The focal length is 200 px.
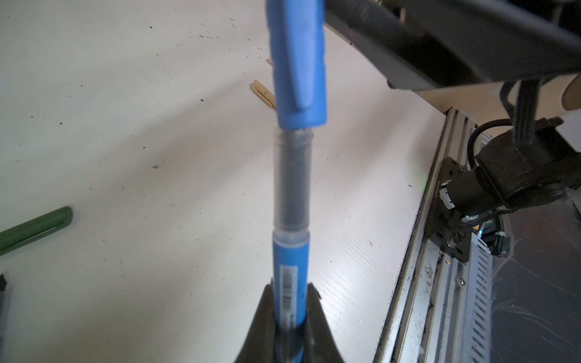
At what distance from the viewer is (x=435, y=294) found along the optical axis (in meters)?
0.274

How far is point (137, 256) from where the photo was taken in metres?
0.200

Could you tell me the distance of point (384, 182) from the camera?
341 mm

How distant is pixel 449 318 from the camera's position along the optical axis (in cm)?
25.8

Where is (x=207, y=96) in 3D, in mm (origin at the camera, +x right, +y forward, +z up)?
(-131, 318, 123)

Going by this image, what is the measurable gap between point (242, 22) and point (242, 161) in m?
0.339

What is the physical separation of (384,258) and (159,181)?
0.300 metres

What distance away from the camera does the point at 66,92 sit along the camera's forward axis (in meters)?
0.257

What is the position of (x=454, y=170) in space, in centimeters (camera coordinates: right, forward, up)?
(32.0, 39.4, 1.9)

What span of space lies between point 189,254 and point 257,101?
0.793 feet

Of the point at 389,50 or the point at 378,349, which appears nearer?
the point at 389,50

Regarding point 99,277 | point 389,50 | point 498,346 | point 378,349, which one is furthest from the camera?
point 498,346

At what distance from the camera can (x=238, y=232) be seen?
0.237 metres

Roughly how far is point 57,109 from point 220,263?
26.3cm

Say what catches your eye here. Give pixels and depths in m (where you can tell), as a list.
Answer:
- blue cap (297, 63)
- blue pen (290, 251)
- tan cap (263, 92): 0.346 m

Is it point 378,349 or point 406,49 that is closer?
point 406,49

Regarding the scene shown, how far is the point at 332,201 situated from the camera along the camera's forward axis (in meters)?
0.293

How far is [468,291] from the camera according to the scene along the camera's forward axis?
0.929ft
